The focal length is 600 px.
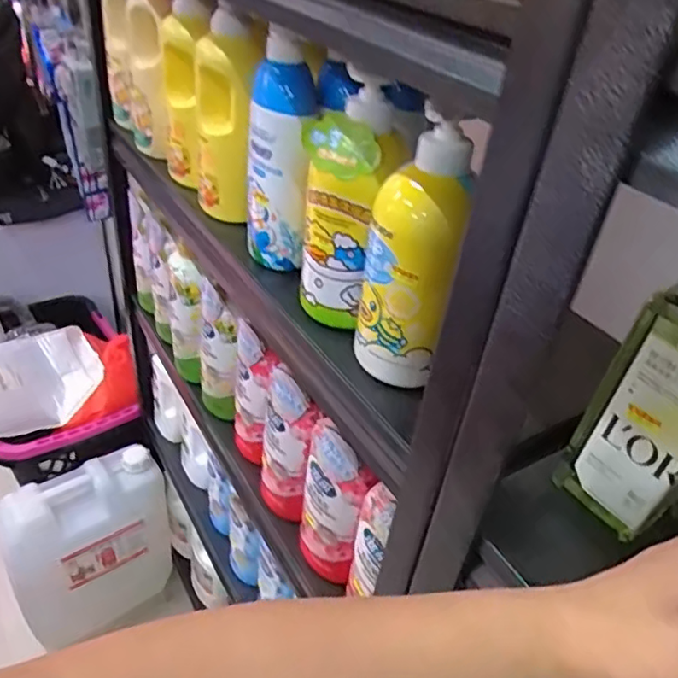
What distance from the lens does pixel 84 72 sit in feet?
3.823

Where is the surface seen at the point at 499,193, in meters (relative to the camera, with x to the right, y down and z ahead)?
(0.085, -0.077, 0.317)

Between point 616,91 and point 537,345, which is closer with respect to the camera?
point 616,91

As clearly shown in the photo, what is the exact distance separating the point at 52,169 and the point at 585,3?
1.849m

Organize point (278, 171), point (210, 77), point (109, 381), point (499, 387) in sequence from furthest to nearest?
point (109, 381)
point (210, 77)
point (278, 171)
point (499, 387)

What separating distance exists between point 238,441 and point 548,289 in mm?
684

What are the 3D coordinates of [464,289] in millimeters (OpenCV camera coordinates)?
(74, -29, 355)

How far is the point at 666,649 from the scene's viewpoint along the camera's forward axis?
276 mm

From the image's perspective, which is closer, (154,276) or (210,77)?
(210,77)

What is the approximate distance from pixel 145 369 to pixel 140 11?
30.54 inches

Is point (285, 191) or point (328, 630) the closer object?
point (328, 630)

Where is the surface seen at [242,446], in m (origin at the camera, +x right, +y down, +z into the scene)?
(-0.144, 0.160, 0.902)

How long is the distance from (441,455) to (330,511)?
11.36 inches

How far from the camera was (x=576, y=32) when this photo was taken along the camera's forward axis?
256 mm

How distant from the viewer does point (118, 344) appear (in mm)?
1631

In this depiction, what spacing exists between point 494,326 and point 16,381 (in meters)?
1.423

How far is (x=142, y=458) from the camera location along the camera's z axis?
143.2cm

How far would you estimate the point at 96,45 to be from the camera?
1.064 metres

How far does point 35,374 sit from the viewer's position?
1450 mm

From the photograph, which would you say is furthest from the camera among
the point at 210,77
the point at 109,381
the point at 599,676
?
the point at 109,381

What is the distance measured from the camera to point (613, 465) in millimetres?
405

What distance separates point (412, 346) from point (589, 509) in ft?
0.599

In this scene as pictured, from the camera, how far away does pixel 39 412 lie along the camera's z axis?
4.812ft
